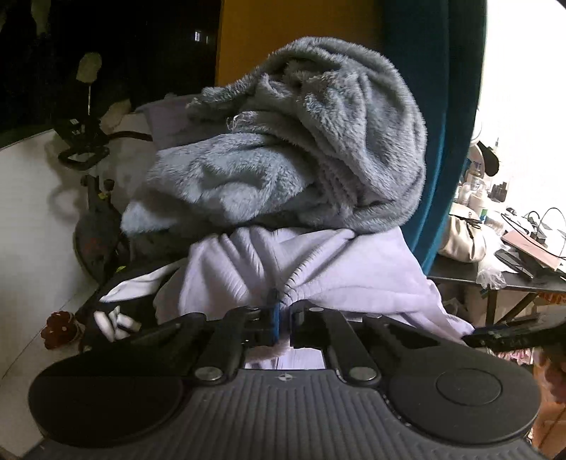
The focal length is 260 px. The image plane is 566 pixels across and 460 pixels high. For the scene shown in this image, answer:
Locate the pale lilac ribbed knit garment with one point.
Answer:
[318, 280]

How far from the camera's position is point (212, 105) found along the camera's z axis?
0.313 metres

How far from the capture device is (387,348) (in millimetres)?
73

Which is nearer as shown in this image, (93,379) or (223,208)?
(93,379)

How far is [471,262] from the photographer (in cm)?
57.6

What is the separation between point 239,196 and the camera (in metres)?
0.228

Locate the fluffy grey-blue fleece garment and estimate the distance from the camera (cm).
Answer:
(301, 142), 23.1 cm

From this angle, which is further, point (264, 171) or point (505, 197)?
point (505, 197)

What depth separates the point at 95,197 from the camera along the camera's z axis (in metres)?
0.941

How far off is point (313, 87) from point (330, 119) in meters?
0.044

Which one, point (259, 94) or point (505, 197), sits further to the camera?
point (505, 197)

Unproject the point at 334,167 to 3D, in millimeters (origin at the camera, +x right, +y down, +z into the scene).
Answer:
(46, -61, 230)

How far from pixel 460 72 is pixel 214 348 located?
39.9 centimetres

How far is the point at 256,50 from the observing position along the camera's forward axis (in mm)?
368

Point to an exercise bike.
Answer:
(92, 198)

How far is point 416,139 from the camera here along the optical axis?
22.5 centimetres

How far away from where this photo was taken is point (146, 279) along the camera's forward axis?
10.55 inches

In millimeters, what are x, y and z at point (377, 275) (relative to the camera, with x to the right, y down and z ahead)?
(80, 34, 214)

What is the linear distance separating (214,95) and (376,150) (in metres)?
0.220

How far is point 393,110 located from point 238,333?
0.231 meters
